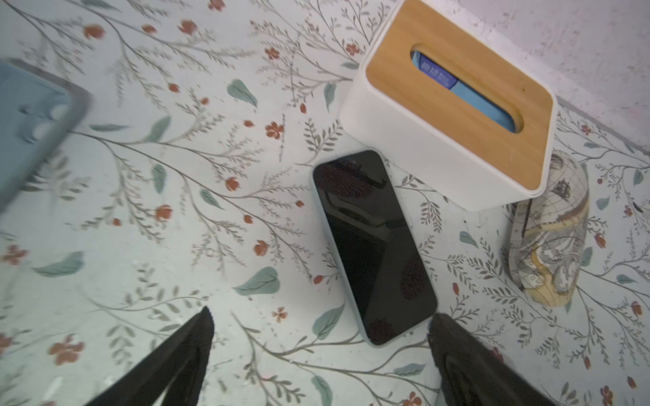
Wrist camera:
[request] Does the cased phone lie on the left-hand or right-hand side of the gripper? Reply in plain English.
[reply] From what I can see, right.
[request] Is the robot's tool lined up with the tissue box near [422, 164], allowing 5 centimetres of error? (Y/N)
[reply] N
[request] Report the distance the tissue box lies ahead of the fingertips along the gripper's heading. A rough figure will do. Reply in plain English.
[reply] 15 centimetres from the fingertips.
[request] How far ahead, along the approach direction, is the cased phone from the gripper fingers? A rough figure will do. Reply in plain English.
[reply] Roughly 10 centimetres.
